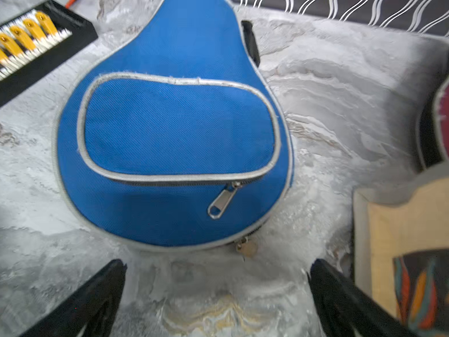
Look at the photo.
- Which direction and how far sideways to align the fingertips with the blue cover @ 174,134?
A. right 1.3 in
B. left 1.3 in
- B.
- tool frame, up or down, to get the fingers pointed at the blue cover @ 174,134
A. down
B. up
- B.
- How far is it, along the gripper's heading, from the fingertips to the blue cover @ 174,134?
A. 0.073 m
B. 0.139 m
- A.
